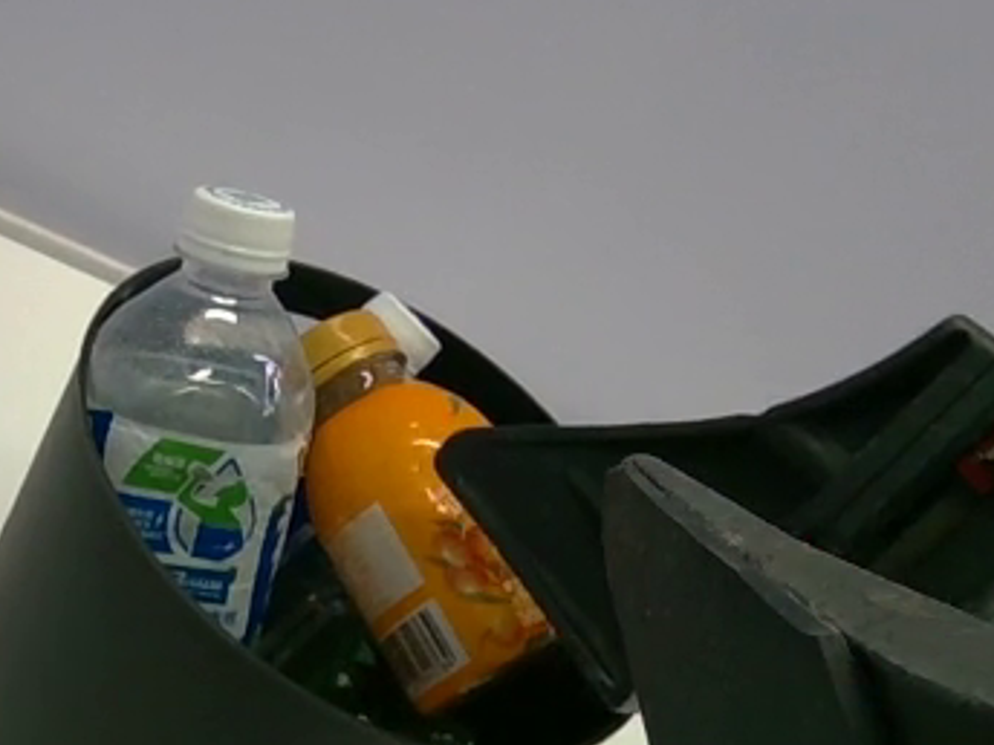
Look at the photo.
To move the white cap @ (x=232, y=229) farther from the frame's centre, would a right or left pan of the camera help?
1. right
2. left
1
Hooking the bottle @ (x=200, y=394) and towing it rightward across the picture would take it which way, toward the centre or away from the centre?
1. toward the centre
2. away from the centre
1
